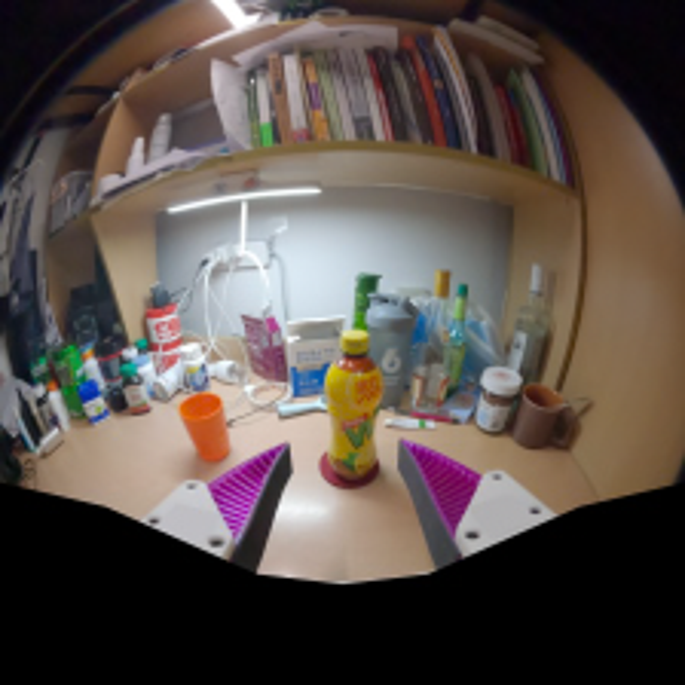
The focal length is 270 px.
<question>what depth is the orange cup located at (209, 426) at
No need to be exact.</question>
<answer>34cm</answer>
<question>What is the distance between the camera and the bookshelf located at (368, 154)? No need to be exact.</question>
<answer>31cm</answer>
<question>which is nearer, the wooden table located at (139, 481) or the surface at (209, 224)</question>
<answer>The wooden table located at (139, 481)</answer>
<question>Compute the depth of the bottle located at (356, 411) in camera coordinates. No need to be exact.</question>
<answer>29cm</answer>
